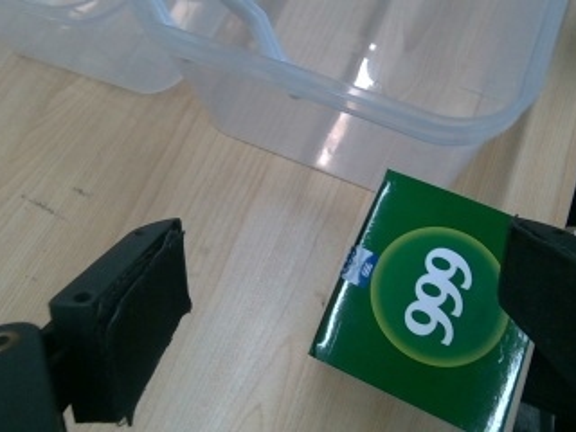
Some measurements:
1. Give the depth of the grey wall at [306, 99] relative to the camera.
I don't see a grey wall.
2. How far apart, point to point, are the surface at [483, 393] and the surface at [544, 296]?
distance from the surface at [483, 393] to the surface at [544, 296] is roughly 8.0 cm
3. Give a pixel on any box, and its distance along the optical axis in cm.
[425, 299], 15.2 cm
